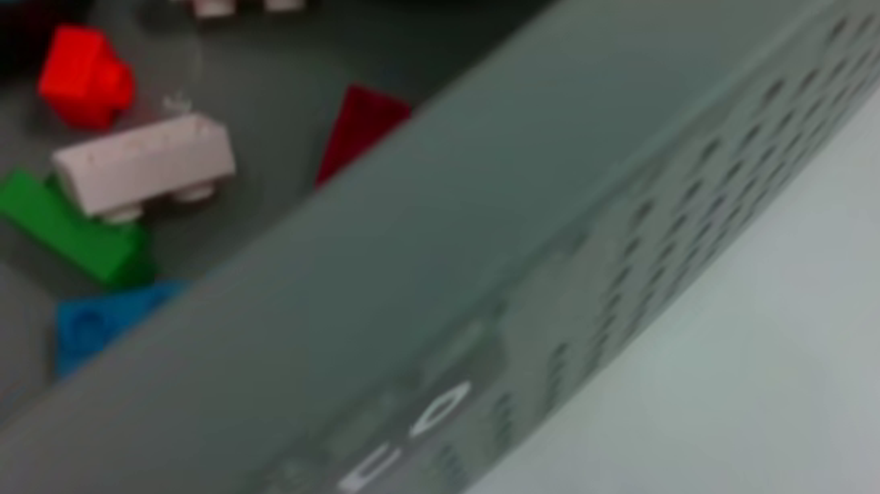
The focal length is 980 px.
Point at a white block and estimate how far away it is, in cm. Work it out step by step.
Position in the image: (177, 156)
Edges: (66, 191), (231, 146)
Span in pixels = √((231 − 66)² + (191 − 146)²) = 171 px
Actual span ≈ 3.4 cm
Distance from the camera = focal length × actual span / span in pixels = 980 × 3.4 / 171 = 19.5 cm
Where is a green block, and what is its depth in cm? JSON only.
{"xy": [113, 253], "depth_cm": 20.1}
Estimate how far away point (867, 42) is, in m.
0.132
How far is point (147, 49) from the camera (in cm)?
22.6
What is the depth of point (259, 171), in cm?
21.9
